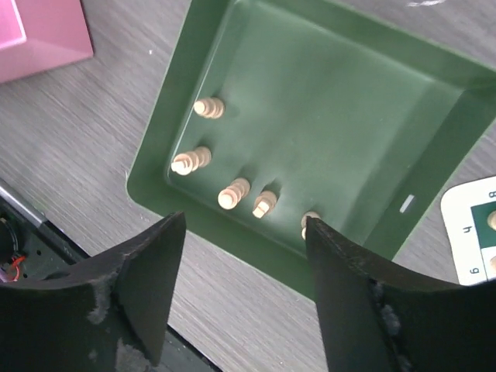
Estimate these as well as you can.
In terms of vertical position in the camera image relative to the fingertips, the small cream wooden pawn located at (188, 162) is further up.
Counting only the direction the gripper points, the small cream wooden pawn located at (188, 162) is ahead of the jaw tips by 7.9 centimetres.
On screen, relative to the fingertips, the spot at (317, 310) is lower.
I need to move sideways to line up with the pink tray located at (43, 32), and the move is 15.0 centimetres to the left.
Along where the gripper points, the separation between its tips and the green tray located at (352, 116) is 11.5 centimetres.
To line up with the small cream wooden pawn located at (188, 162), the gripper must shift left.
